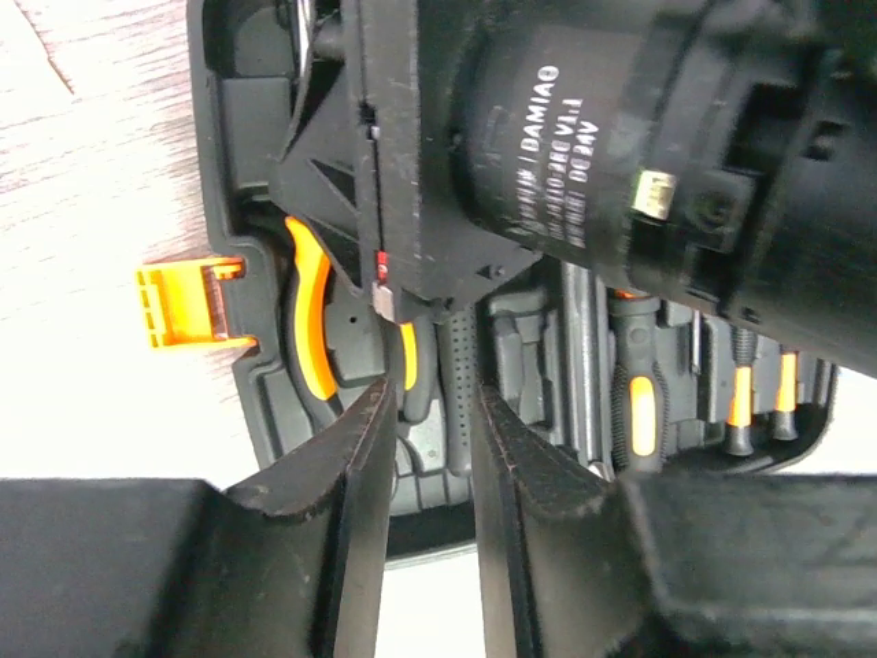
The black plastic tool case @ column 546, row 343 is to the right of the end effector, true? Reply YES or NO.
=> YES
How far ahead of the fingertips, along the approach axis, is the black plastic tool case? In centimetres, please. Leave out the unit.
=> 7.2
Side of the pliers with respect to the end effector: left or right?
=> left
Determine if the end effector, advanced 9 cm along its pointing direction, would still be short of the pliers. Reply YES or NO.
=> NO
